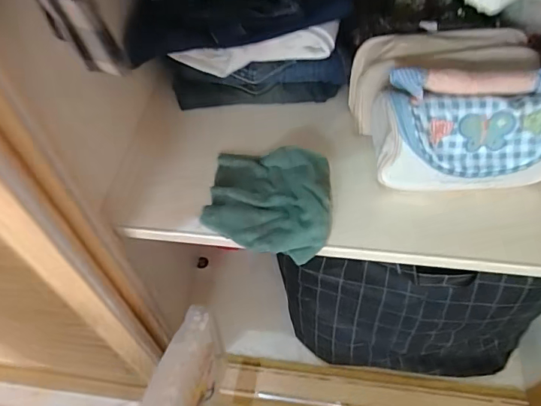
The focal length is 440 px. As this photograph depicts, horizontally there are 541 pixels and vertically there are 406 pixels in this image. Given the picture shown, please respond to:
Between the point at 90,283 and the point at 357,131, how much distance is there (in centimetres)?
37.3

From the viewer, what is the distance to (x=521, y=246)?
18.78 inches

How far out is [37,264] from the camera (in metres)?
0.43

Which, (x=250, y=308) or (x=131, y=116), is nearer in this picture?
(x=131, y=116)

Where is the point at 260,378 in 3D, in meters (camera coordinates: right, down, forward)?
(-0.019, 0.327, 0.824)

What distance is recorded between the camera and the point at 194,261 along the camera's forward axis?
982 mm

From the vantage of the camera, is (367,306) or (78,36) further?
(367,306)

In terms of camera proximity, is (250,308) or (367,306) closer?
(367,306)

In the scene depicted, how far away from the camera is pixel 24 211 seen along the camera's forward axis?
364 millimetres

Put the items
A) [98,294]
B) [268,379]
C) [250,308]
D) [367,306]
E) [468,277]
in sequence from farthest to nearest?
[250,308] > [268,379] > [367,306] > [468,277] > [98,294]

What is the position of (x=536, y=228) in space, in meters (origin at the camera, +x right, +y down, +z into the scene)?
(0.296, 0.028, 0.491)

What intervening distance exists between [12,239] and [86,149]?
23.5 centimetres

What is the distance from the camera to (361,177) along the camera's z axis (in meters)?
0.56

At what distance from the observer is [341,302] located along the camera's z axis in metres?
0.68

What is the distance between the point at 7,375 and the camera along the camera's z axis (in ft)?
2.84

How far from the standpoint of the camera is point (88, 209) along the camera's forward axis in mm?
460

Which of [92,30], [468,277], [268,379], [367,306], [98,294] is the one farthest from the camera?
[268,379]

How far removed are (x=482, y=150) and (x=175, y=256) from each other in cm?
68.7

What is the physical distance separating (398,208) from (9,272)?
446 mm

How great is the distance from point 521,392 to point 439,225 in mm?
476

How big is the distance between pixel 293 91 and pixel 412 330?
39.0cm

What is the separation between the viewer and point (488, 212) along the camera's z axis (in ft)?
1.64

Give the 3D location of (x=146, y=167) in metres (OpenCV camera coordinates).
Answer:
(-0.179, -0.052, 0.638)
